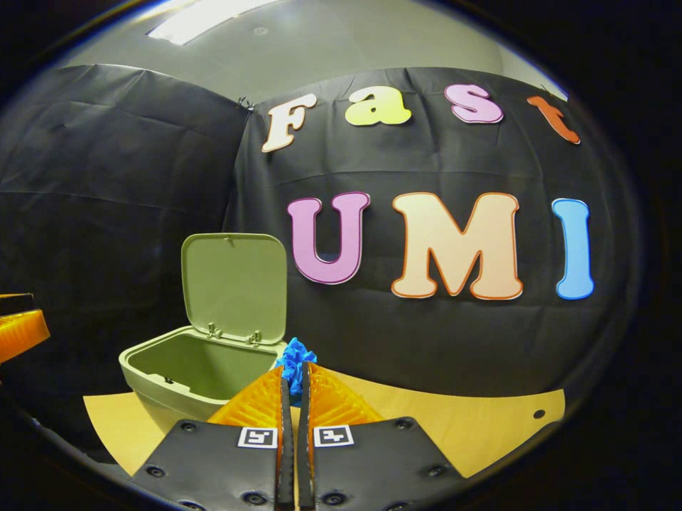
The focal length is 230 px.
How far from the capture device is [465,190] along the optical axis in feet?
1.77

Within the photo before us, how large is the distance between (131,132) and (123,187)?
263 millimetres

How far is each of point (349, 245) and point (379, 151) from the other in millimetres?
358

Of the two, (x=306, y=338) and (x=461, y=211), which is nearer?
(x=461, y=211)

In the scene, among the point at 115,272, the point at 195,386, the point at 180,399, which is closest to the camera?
the point at 180,399

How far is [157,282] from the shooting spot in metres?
0.61

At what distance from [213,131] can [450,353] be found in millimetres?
1315

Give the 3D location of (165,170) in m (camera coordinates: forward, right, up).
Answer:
(0.605, -0.638, 0.382)

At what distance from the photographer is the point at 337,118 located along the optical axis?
0.72 metres

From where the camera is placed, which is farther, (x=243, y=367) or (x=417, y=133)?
(x=417, y=133)

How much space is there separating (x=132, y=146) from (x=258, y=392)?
38.34 inches

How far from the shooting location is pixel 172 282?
673 mm

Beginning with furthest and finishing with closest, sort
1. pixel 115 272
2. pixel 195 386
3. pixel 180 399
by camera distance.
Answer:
pixel 115 272
pixel 195 386
pixel 180 399

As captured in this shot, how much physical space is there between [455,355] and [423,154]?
25.69 inches

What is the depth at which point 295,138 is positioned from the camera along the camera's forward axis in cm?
79.7

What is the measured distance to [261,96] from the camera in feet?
3.07

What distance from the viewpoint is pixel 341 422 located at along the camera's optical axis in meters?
0.07

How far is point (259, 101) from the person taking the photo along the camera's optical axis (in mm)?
950

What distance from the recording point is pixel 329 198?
2.334 ft

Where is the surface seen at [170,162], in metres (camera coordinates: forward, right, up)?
(0.613, -0.631, 0.427)

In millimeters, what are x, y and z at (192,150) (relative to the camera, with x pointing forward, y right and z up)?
(691, -589, 515)

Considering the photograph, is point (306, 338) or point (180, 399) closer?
point (180, 399)

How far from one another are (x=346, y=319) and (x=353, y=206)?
38.6 cm
